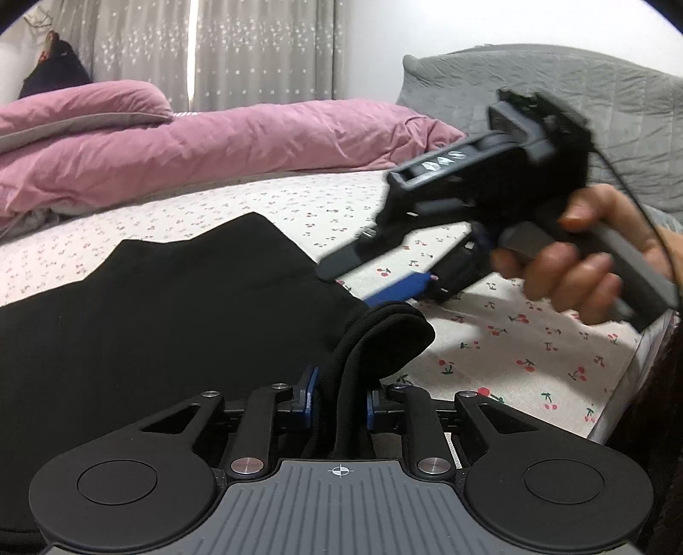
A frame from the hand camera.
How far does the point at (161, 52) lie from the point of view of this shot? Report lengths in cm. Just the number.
145.1
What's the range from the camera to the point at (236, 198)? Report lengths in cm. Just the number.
51.8
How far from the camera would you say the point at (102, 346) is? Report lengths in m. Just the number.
0.169
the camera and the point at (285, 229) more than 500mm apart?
no
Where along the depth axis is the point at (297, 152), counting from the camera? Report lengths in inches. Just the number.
27.5
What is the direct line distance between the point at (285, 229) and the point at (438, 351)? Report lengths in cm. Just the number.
25.0
